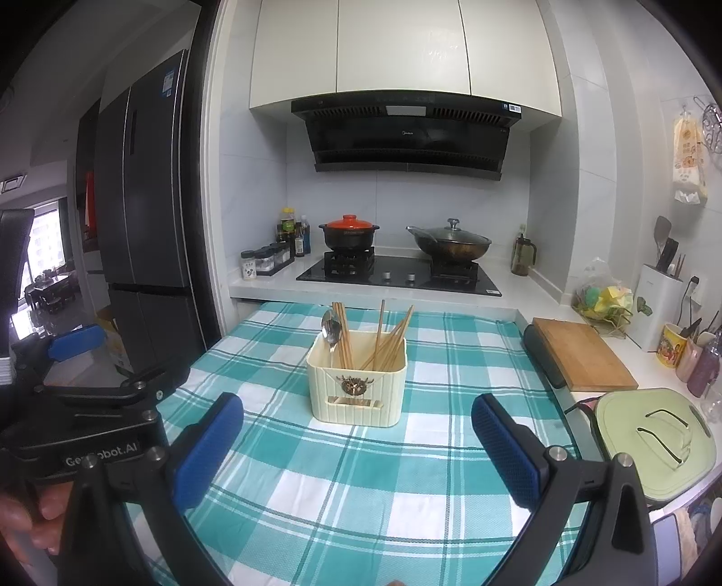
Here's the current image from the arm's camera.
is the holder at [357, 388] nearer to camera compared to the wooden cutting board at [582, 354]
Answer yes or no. yes
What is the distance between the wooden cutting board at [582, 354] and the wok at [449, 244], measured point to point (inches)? My estimate is 23 inches.
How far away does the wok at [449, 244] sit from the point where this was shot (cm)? Maybe 93 centimeters.
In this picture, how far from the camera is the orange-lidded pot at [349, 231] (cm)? Around 105 centimeters.
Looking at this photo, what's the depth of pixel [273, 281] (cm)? Estimated at 101 centimeters.
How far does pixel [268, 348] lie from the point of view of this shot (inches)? That's 27 inches.
